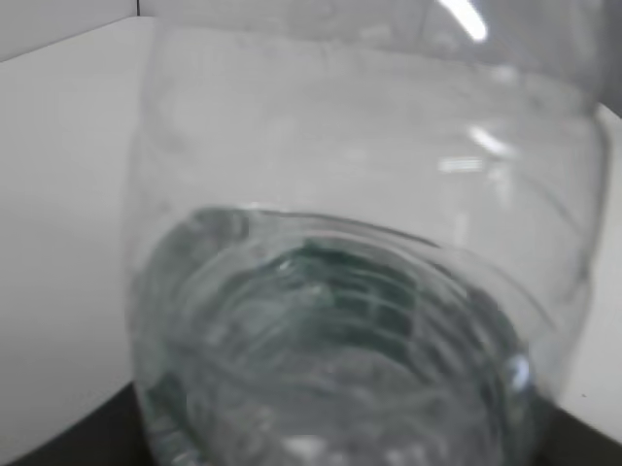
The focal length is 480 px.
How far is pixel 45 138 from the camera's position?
0.993ft

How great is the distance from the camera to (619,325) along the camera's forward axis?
20.7 cm

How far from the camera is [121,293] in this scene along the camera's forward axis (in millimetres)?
190

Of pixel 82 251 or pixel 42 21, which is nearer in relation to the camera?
pixel 82 251

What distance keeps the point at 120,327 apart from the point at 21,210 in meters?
0.097

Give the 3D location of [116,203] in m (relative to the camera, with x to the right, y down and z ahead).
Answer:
(-0.101, -0.007, 0.249)

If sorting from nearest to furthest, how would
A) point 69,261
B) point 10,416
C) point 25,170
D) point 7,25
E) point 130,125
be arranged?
1. point 10,416
2. point 69,261
3. point 25,170
4. point 130,125
5. point 7,25

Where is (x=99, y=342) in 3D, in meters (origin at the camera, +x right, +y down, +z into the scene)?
(-0.074, 0.044, 0.168)

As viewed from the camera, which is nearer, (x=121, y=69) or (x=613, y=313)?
(x=613, y=313)

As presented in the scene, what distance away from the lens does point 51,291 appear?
7.31 inches

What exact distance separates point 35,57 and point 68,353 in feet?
1.247

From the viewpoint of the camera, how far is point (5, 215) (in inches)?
8.70

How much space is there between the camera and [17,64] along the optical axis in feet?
1.365

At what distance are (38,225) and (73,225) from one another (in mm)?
14

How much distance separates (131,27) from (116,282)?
516 mm

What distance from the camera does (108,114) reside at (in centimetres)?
35.1

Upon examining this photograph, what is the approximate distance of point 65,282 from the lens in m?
0.191

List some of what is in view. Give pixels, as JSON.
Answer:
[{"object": "bottle", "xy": [360, 292]}]
